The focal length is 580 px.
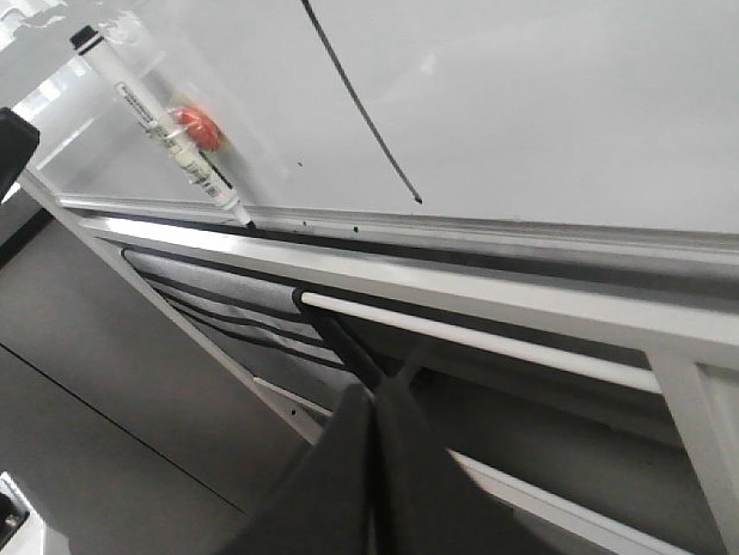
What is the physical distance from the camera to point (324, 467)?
3.21 inches

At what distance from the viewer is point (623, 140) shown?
0.602 feet

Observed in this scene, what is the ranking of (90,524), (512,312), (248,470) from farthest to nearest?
(248,470) → (90,524) → (512,312)

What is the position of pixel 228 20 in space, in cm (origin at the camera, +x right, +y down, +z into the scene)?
(-5.9, -10.9, 24.8)

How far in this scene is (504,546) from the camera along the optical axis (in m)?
0.063

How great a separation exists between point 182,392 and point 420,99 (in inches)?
40.83

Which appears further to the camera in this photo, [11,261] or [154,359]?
[154,359]

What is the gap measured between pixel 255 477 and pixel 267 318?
80.6 centimetres

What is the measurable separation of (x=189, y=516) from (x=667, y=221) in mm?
1228

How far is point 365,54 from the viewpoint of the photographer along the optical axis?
0.215 m

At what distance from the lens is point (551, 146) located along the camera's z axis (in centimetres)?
19.9

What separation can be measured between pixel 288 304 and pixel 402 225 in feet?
0.845

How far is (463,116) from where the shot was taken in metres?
0.211

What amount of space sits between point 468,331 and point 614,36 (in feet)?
0.710

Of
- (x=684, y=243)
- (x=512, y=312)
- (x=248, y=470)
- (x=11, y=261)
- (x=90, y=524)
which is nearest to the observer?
(x=684, y=243)

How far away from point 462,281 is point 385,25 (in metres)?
0.147

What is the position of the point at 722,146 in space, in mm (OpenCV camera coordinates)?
(102, -38, 169)

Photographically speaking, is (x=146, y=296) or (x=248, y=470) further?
(x=248, y=470)

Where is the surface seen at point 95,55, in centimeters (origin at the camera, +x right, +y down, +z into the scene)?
(-13.8, -11.1, 29.6)

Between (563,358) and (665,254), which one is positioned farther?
(563,358)

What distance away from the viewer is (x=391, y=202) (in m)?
0.288

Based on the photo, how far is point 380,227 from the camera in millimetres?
310

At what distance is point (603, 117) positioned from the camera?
0.181 m
